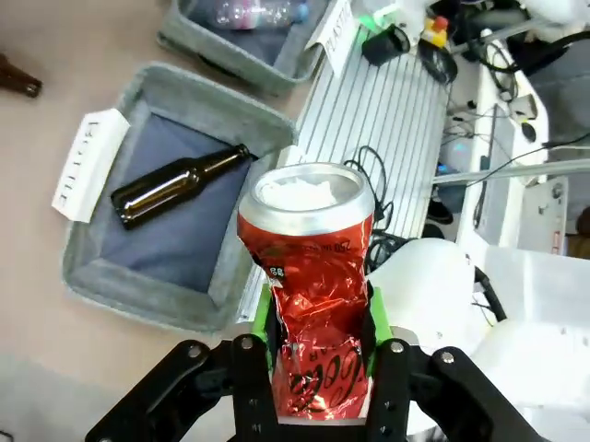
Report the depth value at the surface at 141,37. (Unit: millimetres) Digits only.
403
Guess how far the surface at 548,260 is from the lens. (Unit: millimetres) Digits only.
541
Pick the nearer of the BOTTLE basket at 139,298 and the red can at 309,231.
red can
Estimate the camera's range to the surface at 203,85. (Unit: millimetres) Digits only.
361
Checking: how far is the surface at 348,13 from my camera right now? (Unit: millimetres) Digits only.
483
